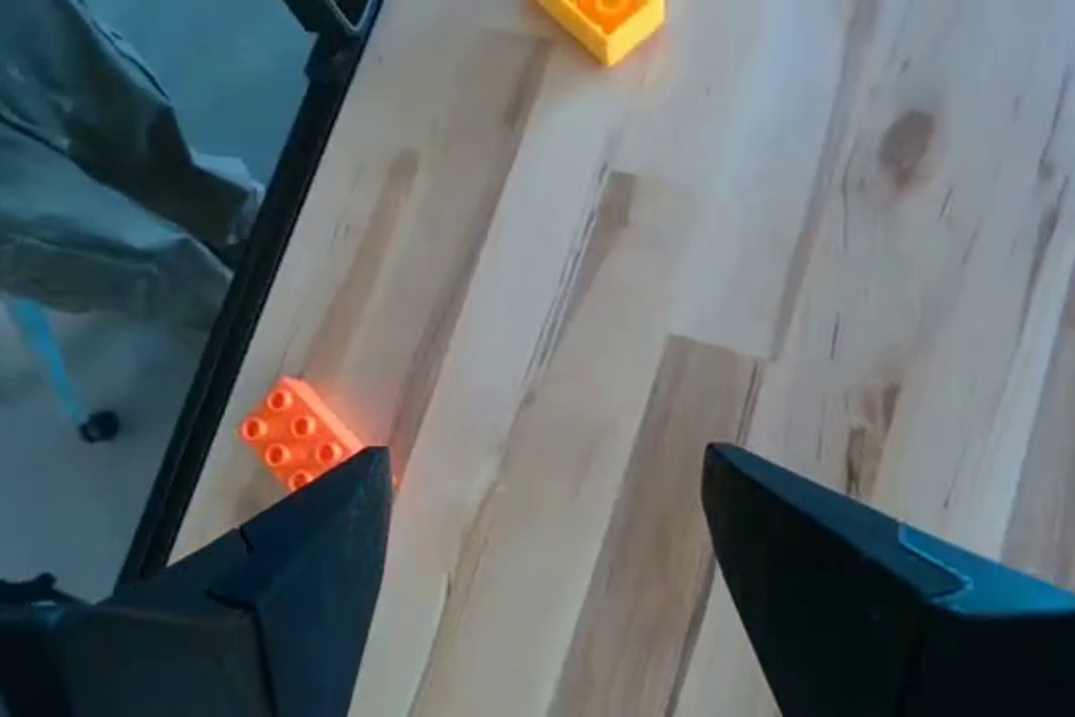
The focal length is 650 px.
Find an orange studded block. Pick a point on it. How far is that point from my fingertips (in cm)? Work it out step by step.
Where the fingertips would meet: at (555, 470), depth ≈ 10.9 cm
Orange studded block: at (301, 439), depth ≈ 27.2 cm
Ahead = object depth - fingertip depth = 27.2 - 10.9 = 16.3 cm
Right of the fingertips ≈ -9.1 cm
Down from the fingertips ≈ 1.5 cm
Straight-line distance = sqrt(ahead^2 + right^2 + down^2) = sqrt(16.3^2 + (-9.1)^2 + 1.5^2) = 18.7 cm
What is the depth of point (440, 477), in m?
0.277
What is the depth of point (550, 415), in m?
0.271
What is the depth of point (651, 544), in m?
0.254
